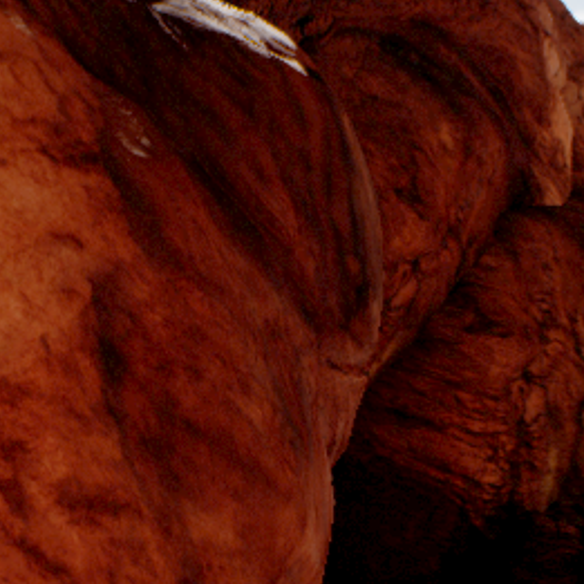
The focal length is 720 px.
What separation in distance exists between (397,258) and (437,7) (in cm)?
819

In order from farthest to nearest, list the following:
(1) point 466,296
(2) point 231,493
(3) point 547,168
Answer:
1. (3) point 547,168
2. (1) point 466,296
3. (2) point 231,493

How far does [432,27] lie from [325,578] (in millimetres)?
16152

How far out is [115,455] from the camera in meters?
7.08

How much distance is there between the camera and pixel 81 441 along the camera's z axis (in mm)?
6858

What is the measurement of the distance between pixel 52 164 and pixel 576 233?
1919 centimetres

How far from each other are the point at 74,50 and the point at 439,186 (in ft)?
39.8

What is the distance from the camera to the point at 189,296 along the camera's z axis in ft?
27.5

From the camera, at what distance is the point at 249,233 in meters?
10.6

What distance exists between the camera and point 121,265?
7.93 metres

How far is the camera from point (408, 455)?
20.3m

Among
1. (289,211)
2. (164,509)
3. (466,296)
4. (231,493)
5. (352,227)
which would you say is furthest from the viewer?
(466,296)

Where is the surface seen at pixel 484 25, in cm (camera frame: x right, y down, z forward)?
(531, -736, 2402)

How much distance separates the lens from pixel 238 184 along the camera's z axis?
438 inches

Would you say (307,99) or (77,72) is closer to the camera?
(77,72)

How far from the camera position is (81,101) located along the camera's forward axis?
8.77 metres

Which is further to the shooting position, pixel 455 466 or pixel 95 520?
pixel 455 466

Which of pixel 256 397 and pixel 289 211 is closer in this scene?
pixel 256 397

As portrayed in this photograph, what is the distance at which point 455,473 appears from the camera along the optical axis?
19.9 m

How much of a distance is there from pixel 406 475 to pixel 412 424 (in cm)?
146

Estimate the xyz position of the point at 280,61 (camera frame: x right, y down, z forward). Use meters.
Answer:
(-0.29, -3.49, 12.43)

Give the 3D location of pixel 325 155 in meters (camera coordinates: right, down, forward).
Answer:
(0.45, -2.11, 12.71)

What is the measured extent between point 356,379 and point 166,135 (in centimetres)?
588
